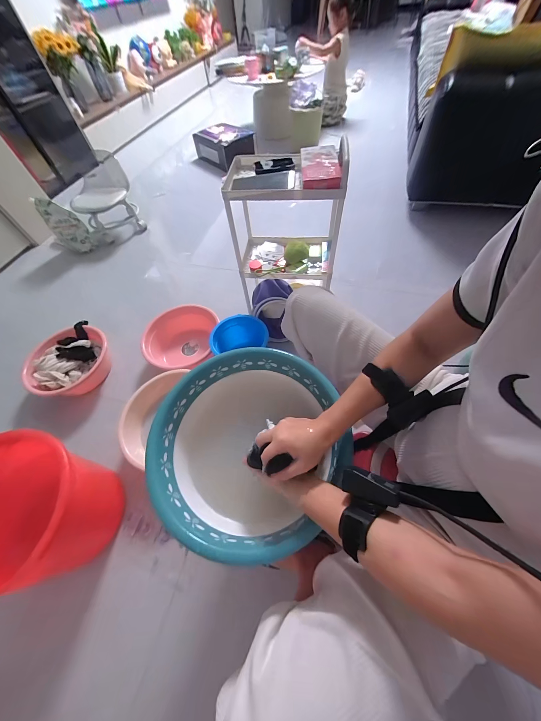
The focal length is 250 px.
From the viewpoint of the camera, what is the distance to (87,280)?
5.214 feet

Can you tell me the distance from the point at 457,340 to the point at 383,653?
1.215ft

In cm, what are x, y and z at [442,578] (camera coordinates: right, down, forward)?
(16.4, 20.8, 23.6)

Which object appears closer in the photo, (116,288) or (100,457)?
(100,457)

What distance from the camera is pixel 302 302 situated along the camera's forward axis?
0.562 m

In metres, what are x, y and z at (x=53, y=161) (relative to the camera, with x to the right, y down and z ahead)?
(-1.672, -1.531, 1.901)

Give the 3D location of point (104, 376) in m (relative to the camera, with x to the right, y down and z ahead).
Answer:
(-0.660, 0.065, 0.985)

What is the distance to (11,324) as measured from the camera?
1.398 m

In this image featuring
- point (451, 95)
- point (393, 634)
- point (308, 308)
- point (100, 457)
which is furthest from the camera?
point (451, 95)

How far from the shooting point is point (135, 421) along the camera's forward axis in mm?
765

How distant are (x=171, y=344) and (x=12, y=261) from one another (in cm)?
130.7

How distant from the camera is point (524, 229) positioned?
0.193 metres

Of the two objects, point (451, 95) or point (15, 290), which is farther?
point (15, 290)

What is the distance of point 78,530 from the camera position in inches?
21.90

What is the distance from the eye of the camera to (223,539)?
1.287 ft

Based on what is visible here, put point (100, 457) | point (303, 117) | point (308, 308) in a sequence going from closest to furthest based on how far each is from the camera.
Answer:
point (308, 308)
point (100, 457)
point (303, 117)

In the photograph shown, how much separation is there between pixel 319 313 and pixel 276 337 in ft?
1.556

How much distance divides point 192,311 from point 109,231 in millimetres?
994

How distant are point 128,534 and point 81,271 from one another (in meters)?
1.548

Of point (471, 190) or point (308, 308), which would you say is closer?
point (308, 308)

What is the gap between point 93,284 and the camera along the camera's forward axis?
1618 mm

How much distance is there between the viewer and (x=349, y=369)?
515mm

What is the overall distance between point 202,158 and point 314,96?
1.036m
